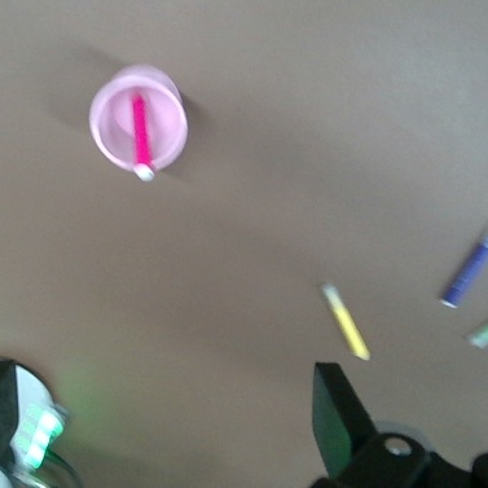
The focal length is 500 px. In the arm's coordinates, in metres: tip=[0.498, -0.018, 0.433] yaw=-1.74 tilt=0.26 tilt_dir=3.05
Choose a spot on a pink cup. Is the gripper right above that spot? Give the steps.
Pink cup: at (170, 137)
Where the gripper would land: (178, 146)
Error right in the picture ≈ -0.011 m
Error up in the picture ≈ -0.002 m
Picture right, in the arm's axes = (cos(yaw), sin(yaw)) = (cos(-1.74), sin(-1.74)) = (-0.168, -0.986)
Picture up, in the arm's axes = (-sin(yaw), cos(yaw)) = (0.986, -0.168)
Move = error right × picture right + error up × picture up = -0.011 × (-0.168, -0.986) + (-0.002) × (0.986, -0.168) = (0.000, 0.011) m
Goal = tip + move = (0.498, -0.018) + (0.000, 0.011) = (0.498, -0.007) m
Distance to move = √(0.000² + 0.011²) = 0.011 m
Lined up (within 0.02 m)? 0.011 < 0.02, so yes
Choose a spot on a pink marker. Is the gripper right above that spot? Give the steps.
Pink marker: at (144, 163)
Where the gripper would land: (178, 146)
Error right in the picture ≈ -0.034 m
Error up in the picture ≈ -0.013 m
Picture right, in the arm's axes = (cos(yaw), sin(yaw)) = (cos(-1.74), sin(-1.74)) = (-0.168, -0.986)
Picture up, in the arm's axes = (-sin(yaw), cos(yaw)) = (0.986, -0.168)
Move = error right × picture right + error up × picture up = -0.034 × (-0.168, -0.986) + (-0.013) × (0.986, -0.168) = (-0.007, 0.036) m
Goal = tip + move = (0.498, -0.018) + (-0.007, 0.036) = (0.491, 0.018) m
Distance to move = √((-0.007)² + 0.036²) = 0.037 m
Lined up (within 0.02 m)? 0.037 ≥ 0.02, so no
